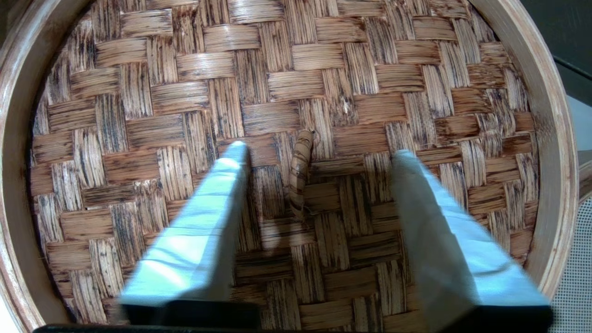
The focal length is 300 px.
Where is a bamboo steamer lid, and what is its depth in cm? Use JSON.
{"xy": [181, 75], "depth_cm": 13.2}
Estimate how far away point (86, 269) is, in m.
0.133
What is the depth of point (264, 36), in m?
0.136
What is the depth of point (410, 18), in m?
0.144
